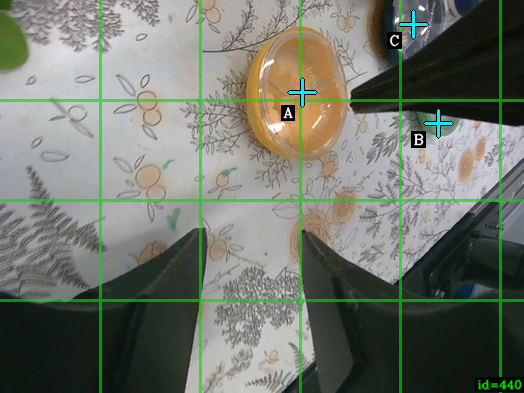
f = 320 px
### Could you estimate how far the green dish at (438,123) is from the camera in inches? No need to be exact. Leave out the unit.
11

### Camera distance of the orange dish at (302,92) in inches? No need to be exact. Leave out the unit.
8

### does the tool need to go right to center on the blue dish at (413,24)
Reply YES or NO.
YES

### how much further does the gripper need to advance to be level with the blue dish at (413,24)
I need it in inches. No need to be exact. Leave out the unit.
7

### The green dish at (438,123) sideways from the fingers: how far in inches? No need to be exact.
7 to the right

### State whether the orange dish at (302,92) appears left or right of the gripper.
right

